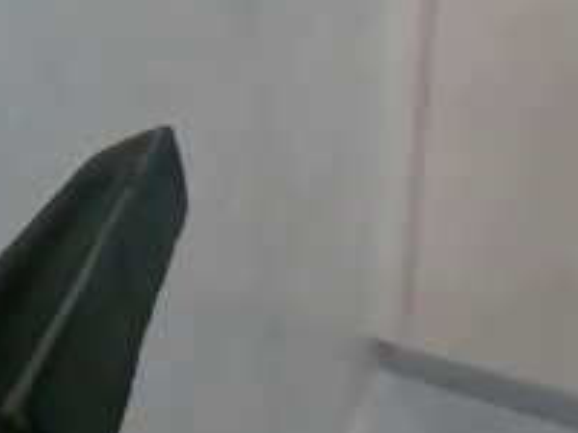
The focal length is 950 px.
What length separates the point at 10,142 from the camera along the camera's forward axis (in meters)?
0.379

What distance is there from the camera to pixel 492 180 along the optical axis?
2.554 feet

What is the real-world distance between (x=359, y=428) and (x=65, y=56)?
71.1 cm

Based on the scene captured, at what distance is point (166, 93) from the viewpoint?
1.567 feet

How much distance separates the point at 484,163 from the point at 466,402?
0.373 meters

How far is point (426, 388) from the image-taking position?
3.474 feet

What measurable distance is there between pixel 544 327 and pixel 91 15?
587mm

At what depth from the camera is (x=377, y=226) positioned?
0.864 m

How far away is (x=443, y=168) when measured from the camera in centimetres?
79.1

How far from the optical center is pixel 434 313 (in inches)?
35.57

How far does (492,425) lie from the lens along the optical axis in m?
1.014

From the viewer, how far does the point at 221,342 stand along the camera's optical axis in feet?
2.037

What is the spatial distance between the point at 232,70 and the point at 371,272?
40.2 centimetres

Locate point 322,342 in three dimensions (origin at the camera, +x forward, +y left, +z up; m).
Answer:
(0.819, -0.030, -0.108)

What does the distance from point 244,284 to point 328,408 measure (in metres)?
0.313

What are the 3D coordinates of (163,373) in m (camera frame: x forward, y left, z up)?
(0.561, 0.070, -0.090)

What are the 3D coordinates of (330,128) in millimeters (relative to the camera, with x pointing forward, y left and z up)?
(697, -32, 65)

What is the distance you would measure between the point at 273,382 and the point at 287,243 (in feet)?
0.384
